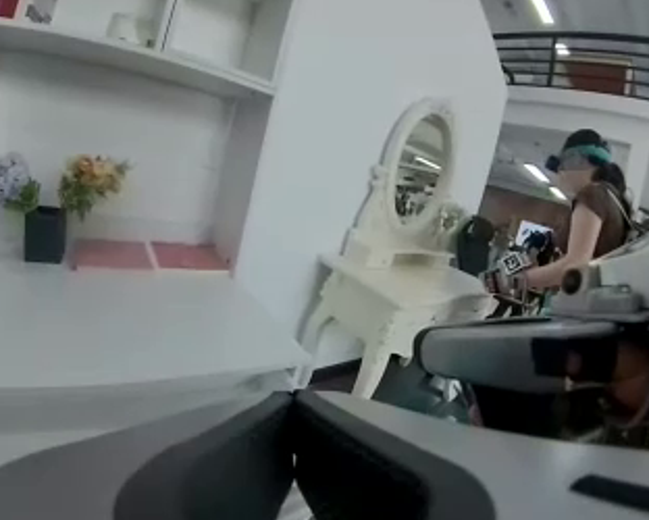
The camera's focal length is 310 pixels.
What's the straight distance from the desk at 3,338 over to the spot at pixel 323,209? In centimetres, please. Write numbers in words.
one hundred thirteen centimetres

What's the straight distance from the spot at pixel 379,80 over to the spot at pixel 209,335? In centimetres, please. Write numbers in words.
one hundred twenty-three centimetres

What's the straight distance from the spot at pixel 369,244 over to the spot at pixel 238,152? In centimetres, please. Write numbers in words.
seventy-two centimetres

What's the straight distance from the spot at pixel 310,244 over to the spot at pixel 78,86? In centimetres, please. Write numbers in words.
one hundred centimetres

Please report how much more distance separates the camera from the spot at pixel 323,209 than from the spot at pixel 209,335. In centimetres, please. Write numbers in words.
seventy-three centimetres

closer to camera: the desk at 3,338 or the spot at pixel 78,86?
the desk at 3,338

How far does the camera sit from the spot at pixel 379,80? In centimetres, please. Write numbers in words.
one hundred twenty-three centimetres

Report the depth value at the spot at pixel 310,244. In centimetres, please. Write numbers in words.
one hundred thirty-three centimetres

